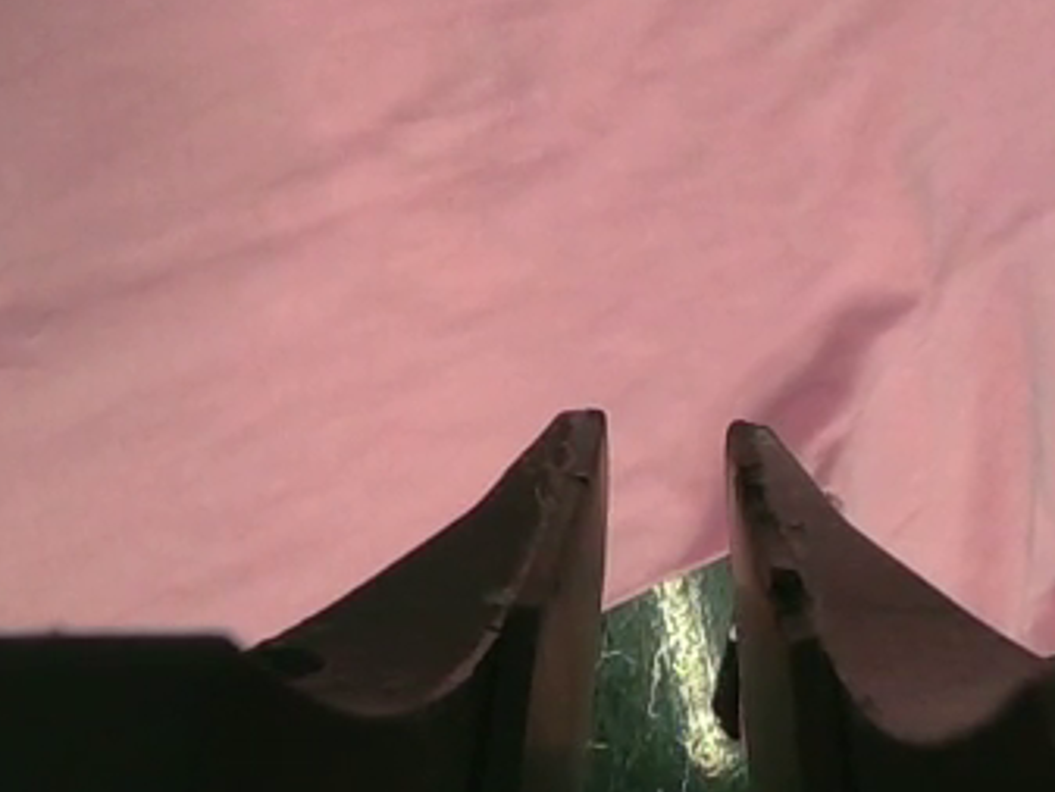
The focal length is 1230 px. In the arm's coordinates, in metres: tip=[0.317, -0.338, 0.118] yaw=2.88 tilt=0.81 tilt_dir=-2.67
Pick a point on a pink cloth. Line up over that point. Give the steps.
Pink cloth: at (317, 7)
Spot straight below the gripper: (329, 232)
Error right in the picture ≈ 0.000 m
Error up in the picture ≈ 0.041 m
Picture right, in the arm's axes = (cos(yaw), sin(yaw)) = (cos(2.88), sin(2.88)) = (-0.966, 0.259)
Picture up, in the arm's axes = (-sin(yaw), cos(yaw)) = (-0.259, -0.966)
Move = error right * picture right + error up * picture up = 0.000 * (-0.966, 0.259) + 0.041 * (-0.259, -0.966) = (-0.011, -0.040) m
Goal = tip + move = (0.317, -0.338) + (-0.011, -0.040) = (0.306, -0.378) m
Distance to move = sqrt((-0.011)^2 + (-0.040)^2) = 0.041 m
Lined up already (within 0.02 m)? 0.041 >= 0.02, so no
